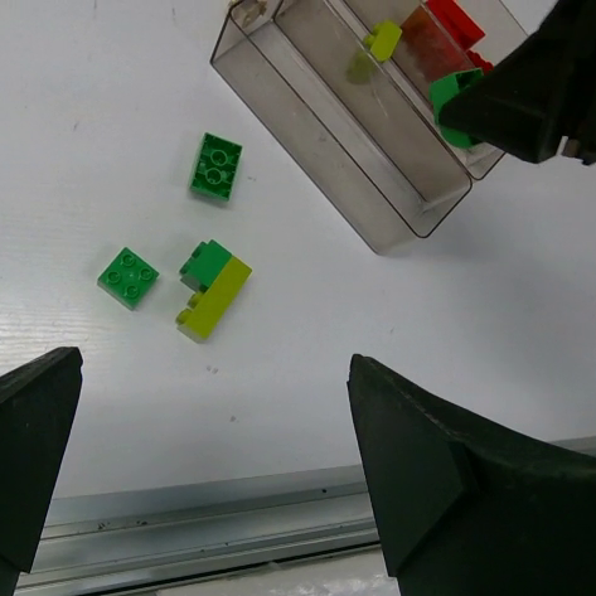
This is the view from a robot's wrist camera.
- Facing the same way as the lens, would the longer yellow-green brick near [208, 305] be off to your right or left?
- Left.
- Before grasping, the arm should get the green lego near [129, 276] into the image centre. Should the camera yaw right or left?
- Left.
